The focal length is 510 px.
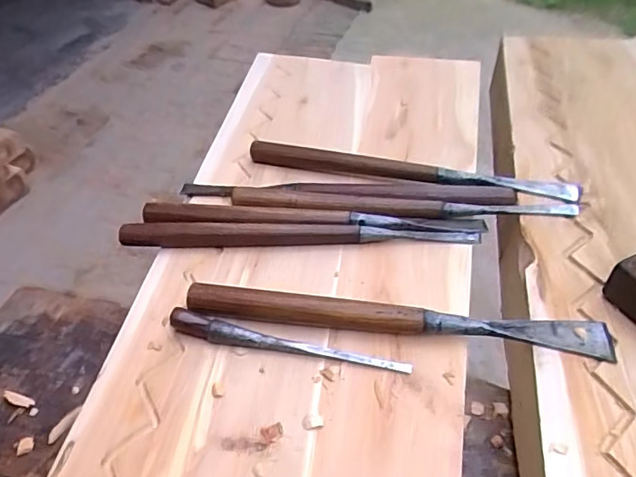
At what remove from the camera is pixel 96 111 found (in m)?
1.66

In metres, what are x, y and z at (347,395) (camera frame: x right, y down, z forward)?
(0.016, 0.088, 0.287)

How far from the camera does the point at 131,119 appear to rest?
1650 millimetres

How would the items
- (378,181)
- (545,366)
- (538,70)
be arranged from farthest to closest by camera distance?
1. (538,70)
2. (378,181)
3. (545,366)

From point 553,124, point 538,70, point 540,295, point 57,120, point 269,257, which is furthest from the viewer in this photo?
point 57,120

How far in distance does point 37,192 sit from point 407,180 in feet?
4.20

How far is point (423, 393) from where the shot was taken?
0.29m

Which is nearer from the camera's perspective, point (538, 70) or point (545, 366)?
point (545, 366)

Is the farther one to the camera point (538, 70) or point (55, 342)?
point (538, 70)

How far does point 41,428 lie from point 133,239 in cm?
14.1

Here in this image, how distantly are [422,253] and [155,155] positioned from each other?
1.38 metres

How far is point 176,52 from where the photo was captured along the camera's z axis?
6.479ft

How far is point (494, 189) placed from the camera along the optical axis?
38.8cm

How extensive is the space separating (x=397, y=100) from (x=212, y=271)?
0.931ft

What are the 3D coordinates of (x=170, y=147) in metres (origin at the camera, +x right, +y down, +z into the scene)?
(-0.468, -0.289, 1.621)

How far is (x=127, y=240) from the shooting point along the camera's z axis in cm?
36.6

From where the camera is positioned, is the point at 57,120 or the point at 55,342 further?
the point at 57,120

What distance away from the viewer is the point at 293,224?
0.37 m

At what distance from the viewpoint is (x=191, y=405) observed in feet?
0.93

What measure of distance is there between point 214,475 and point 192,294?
10.7 cm

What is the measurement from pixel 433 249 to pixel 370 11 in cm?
216.4

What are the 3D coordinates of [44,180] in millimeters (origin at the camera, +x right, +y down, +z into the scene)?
(-777, -166, 1452)

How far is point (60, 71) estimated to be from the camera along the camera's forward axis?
6.209 ft
